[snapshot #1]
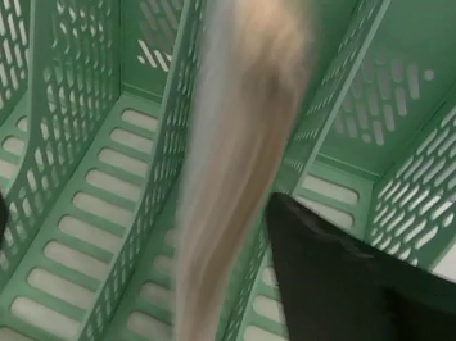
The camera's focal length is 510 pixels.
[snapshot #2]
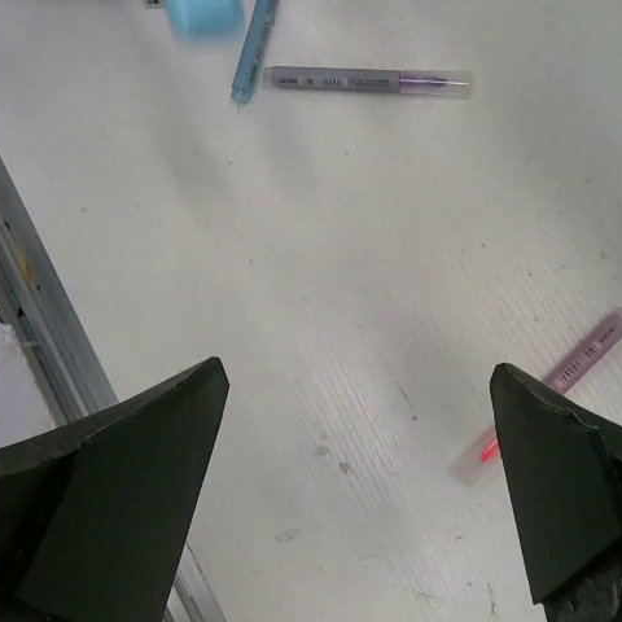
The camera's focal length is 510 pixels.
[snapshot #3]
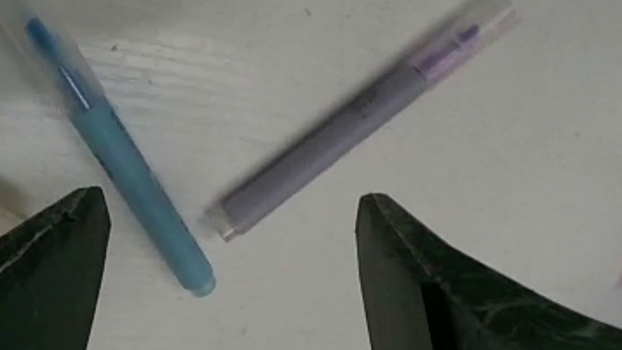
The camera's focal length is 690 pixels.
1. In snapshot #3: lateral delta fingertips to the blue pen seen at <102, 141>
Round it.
Left 0.04 meters
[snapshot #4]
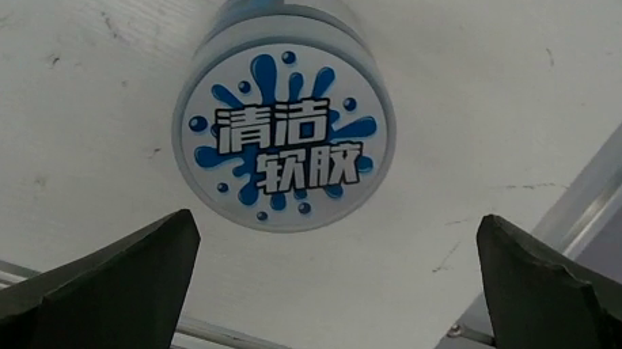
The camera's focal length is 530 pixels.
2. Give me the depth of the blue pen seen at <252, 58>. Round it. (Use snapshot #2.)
About 0.30 meters
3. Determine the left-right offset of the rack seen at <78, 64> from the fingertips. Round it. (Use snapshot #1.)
Left 0.05 meters
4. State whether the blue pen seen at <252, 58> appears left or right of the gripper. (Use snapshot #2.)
Left
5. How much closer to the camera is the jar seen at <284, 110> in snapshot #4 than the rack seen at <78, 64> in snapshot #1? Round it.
0.20 meters
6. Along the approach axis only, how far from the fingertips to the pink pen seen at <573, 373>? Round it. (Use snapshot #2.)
About 0.06 meters
